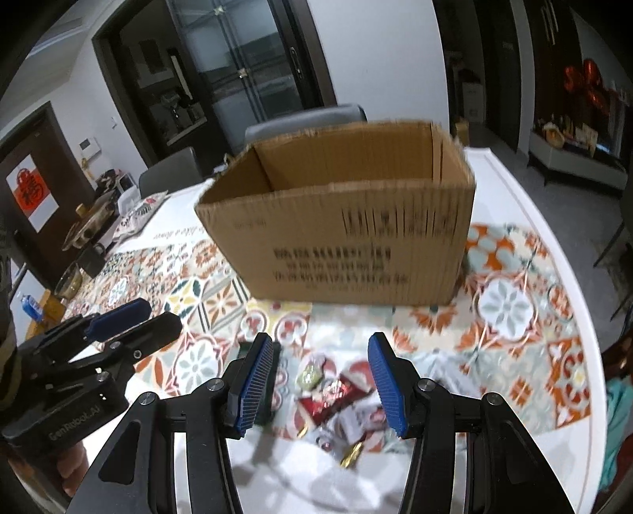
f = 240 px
Input: What's the camera depth reading for point (442, 105)?
Output: about 91.9 cm
Input: Which is nearest the camera out of point (382, 210) and point (512, 189)?
Output: point (382, 210)
Input: Between point (173, 173) and point (228, 389), which is further from where the shot was taken?
Output: point (173, 173)
